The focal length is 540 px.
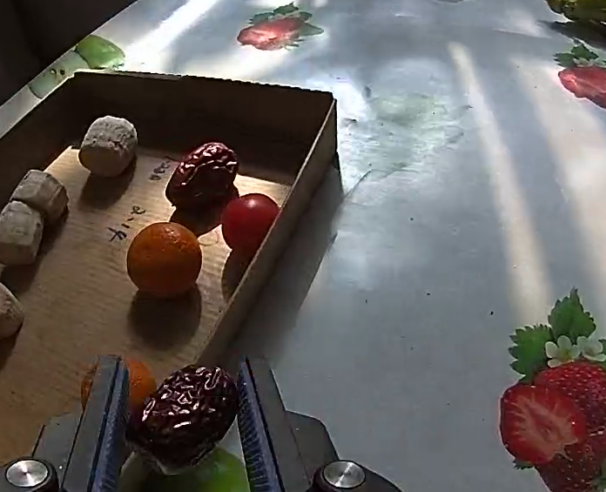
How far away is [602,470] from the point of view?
0.18 m

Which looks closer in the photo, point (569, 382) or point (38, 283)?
point (569, 382)

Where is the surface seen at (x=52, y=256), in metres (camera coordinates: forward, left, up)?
(0.278, 0.140, -0.007)

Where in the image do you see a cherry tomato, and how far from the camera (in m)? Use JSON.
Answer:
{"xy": [250, 221], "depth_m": 0.251}

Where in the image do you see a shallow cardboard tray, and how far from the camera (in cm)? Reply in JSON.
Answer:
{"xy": [306, 171], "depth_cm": 26.1}

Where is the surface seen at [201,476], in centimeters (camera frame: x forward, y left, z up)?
(19.5, 3.6, -9.2)

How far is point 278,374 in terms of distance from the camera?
8.84 inches

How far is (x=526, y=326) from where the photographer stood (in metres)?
0.23

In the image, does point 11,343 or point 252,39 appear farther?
point 252,39

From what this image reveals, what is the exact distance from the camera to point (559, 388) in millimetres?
204

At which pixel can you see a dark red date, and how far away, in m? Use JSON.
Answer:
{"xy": [182, 412], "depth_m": 0.107}

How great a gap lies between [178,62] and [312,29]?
117mm

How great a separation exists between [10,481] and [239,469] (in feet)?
0.46

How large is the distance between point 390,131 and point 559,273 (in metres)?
0.14

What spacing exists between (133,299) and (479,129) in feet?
0.75

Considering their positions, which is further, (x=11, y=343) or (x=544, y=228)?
(x=544, y=228)

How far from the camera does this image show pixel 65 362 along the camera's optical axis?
23.0cm

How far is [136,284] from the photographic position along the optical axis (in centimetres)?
24.2

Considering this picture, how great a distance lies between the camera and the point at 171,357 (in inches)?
9.06

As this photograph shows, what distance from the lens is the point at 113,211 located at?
11.70 inches
